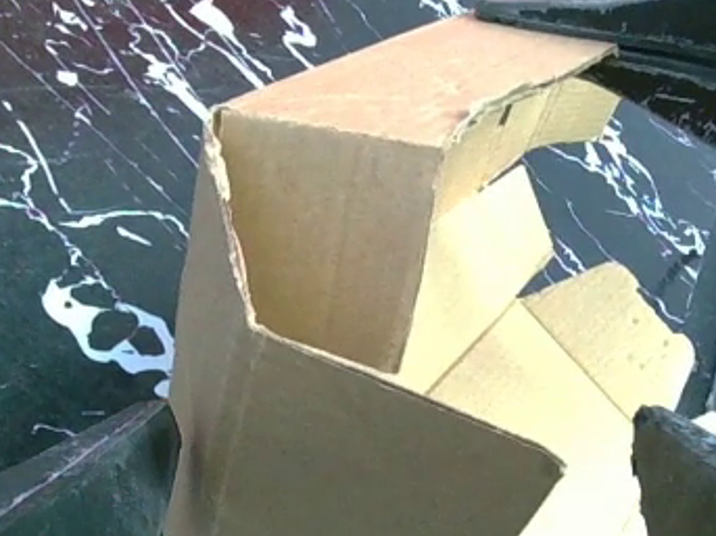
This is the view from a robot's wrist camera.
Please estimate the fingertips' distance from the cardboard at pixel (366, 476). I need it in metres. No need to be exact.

0.02 metres

